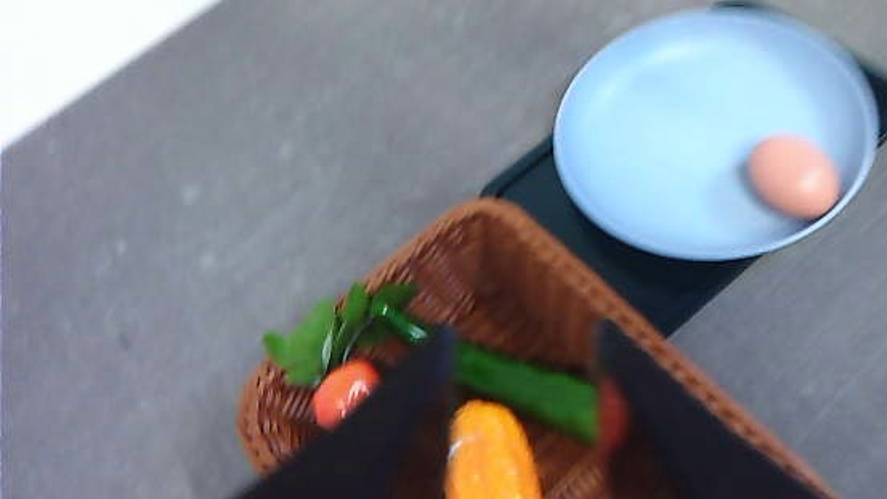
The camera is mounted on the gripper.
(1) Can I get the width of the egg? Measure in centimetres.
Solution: Something like 6.2 centimetres.
